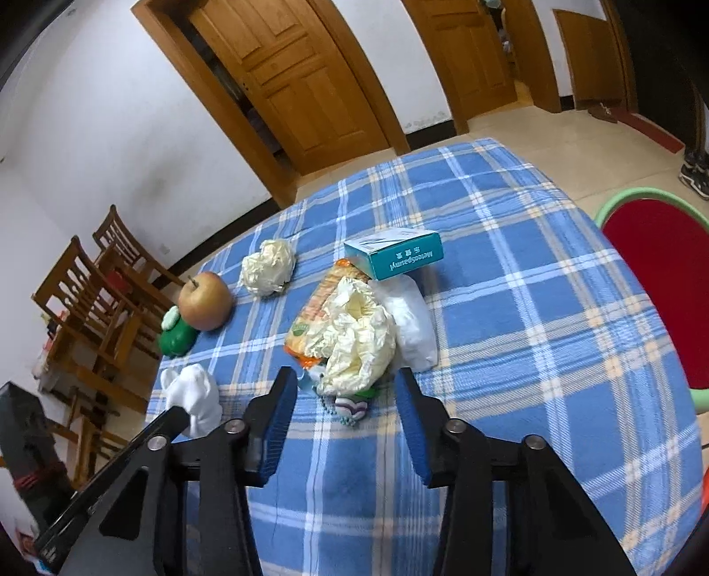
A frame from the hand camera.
The z-distance from the camera to the point at column 488, row 398 is 138 millimeters.
The z-distance from the camera to the point at column 471, row 91 is 1418 millimeters.
The z-distance from the camera to the point at column 509, row 170 is 240 millimeters.
